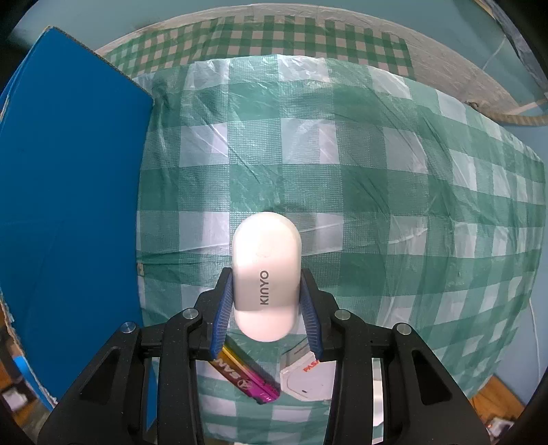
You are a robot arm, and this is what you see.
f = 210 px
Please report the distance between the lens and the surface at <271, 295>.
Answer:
The surface at <271, 295> sits about 10.6 cm away.
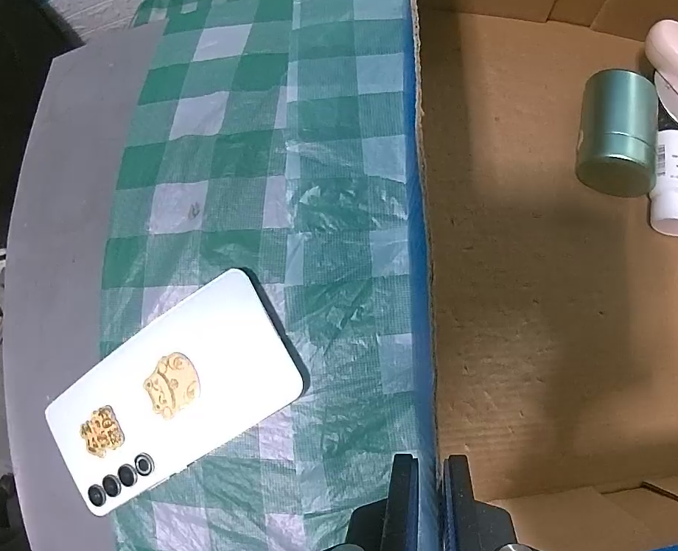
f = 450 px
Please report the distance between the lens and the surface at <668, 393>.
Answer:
The surface at <668, 393> sits about 19.5 cm away.
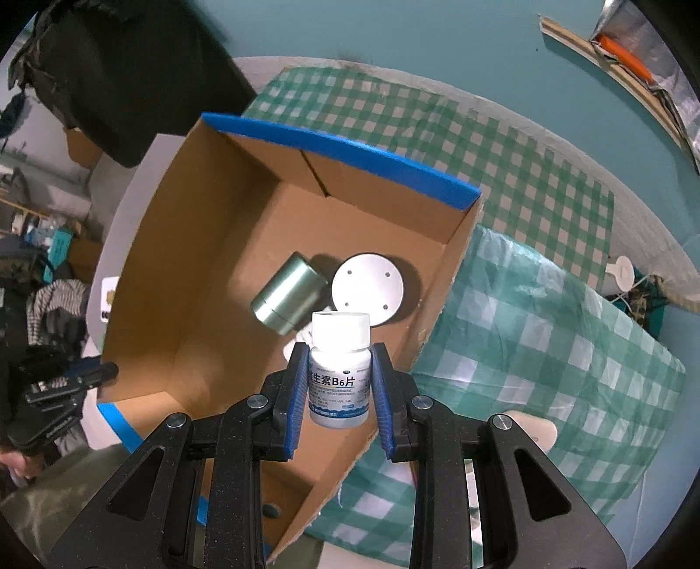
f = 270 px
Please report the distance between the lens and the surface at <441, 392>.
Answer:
The surface at <441, 392> sits about 21.6 cm away.
